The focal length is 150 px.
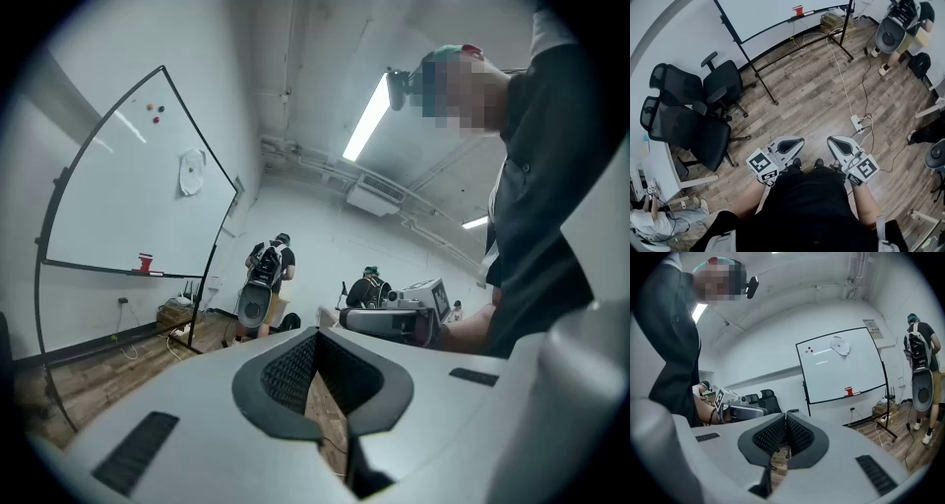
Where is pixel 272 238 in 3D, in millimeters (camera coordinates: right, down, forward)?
(-831, -270, 2806)

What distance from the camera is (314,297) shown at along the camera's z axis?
8.941 feet

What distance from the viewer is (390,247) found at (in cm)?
322.1

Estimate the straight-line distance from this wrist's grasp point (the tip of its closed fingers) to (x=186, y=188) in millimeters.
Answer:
1103

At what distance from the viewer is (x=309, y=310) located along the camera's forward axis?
2.666 meters

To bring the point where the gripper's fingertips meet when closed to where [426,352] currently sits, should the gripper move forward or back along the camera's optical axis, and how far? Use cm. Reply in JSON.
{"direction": "back", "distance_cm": 5.4}

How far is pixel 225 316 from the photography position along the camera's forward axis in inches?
91.50

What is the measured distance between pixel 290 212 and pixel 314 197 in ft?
2.021

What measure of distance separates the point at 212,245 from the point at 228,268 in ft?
5.116

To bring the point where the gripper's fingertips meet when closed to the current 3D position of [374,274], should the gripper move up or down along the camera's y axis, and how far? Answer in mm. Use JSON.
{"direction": "down", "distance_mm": 226}

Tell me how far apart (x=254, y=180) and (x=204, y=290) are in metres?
2.158

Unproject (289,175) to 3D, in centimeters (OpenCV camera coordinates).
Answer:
(-56.5, -166.5, 297.2)

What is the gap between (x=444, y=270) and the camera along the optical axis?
11.239ft

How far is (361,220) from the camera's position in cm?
319.1

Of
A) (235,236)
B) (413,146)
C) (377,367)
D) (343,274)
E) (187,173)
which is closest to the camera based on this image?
(377,367)

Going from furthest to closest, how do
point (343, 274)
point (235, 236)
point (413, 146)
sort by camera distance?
point (343, 274), point (235, 236), point (413, 146)

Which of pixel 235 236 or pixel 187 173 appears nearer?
pixel 187 173

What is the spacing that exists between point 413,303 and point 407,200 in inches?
134.47

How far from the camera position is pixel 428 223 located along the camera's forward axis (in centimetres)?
301.8

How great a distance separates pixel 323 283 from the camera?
280.6 centimetres

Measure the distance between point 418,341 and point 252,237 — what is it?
9.634 ft

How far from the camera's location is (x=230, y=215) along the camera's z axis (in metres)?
2.131

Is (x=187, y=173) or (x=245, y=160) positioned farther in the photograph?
(x=245, y=160)

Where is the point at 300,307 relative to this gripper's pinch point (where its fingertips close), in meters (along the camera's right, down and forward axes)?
(-0.293, 0.988, 2.540)

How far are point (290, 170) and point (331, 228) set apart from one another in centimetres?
152.2

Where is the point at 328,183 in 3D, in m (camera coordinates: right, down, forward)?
(0.314, -1.514, 3.116)
